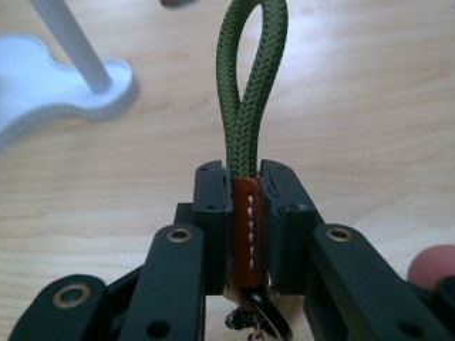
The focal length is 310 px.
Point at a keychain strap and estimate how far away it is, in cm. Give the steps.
Position in the image: (241, 111)
Edge pixels: (217, 81), (270, 90)
Apparent size = sqrt((270 - 217)**2 + (90 - 81)**2) = 54 px
Actual size ~ 1.8 cm
Distance from the camera = focal length * actual size / apparent size = 310 * 1.8 / 54 = 10.3 cm
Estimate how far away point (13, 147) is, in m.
0.26
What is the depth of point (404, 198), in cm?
18.3
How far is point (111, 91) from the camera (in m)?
0.26
